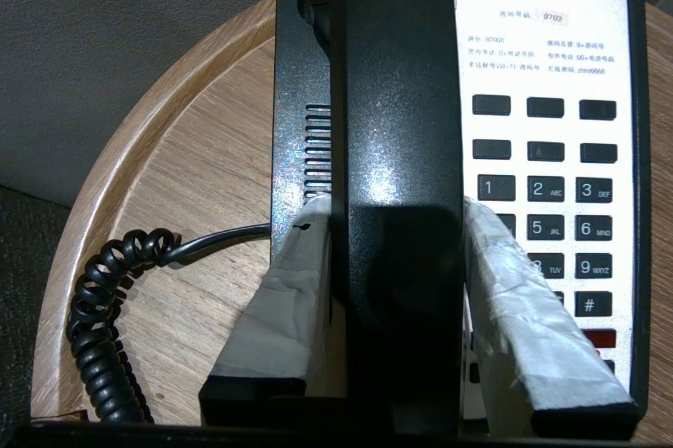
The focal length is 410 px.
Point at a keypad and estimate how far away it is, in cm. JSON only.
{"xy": [546, 185], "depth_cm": 15.6}
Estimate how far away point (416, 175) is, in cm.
9.9
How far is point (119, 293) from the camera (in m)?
0.181
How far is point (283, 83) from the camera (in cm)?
15.1
